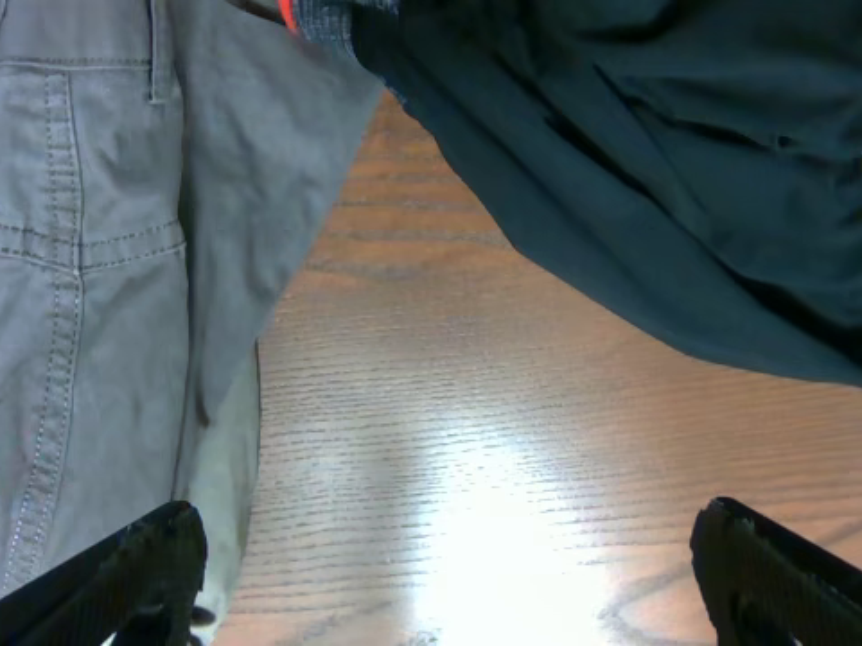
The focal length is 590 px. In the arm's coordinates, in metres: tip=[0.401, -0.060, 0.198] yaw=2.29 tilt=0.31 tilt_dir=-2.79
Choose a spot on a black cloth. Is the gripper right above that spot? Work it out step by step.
Black cloth: pixel (652, 126)
Spot straight below the gripper: (403, 322)
Offset right in the image ≈ 0.121 m
Offset up in the image ≈ 0.099 m
Image right, in the arm's axes = (cos(yaw), sin(yaw)) = (cos(2.29), sin(2.29)) = (-0.659, 0.752)
Image up, in the arm's axes = (-sin(yaw), cos(yaw)) = (-0.752, -0.659)
Move = offset right × image right + offset up × image up = 0.121 × (-0.659, 0.752) + 0.099 × (-0.752, -0.659) = (-0.154, 0.026) m
New position = tip + move = (0.401, -0.060) + (-0.154, 0.026) = (0.247, -0.034) m
Distance to move = √((-0.154)² + 0.026²) = 0.156 m
Lined up (within 0.02 m)? 0.156 ≥ 0.02, so no
